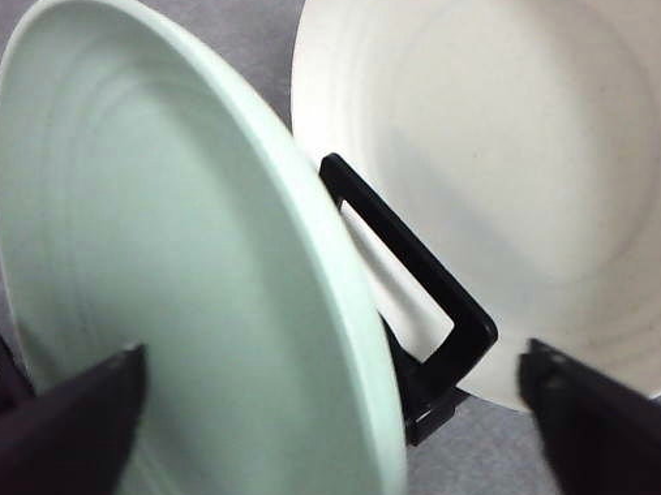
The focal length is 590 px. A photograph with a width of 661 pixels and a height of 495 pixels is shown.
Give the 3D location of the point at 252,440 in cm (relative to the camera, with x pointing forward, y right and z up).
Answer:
(17.3, -2.3, -5.6)

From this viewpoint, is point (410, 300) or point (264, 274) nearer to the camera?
point (264, 274)

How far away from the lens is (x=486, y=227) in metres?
0.251

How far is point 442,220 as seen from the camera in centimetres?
26.9

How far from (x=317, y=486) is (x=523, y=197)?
0.141 metres

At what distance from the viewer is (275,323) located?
15.7 cm

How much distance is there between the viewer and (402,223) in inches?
9.89

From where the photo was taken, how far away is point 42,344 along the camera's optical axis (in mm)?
241

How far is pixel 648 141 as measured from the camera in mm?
181

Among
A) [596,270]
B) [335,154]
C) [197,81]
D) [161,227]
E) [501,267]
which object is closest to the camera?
[197,81]

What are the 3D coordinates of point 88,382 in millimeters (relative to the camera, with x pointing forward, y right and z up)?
(110, -45, -25)

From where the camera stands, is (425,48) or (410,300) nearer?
(425,48)

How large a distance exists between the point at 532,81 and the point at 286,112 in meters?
0.202

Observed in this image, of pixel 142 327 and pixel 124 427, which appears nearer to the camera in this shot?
pixel 124 427

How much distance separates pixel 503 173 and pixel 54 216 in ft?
0.578

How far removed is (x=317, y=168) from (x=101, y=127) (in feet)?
0.382

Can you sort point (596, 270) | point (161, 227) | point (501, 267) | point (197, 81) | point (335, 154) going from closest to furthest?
point (197, 81) < point (161, 227) < point (596, 270) < point (501, 267) < point (335, 154)

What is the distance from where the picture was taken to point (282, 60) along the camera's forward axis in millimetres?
416

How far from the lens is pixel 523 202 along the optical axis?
0.233m

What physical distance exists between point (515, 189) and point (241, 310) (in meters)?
0.127

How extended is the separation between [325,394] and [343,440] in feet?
0.051

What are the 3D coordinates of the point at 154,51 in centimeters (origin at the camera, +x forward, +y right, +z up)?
(14.7, -4.4, 4.9)

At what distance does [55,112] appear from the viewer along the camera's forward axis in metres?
0.201
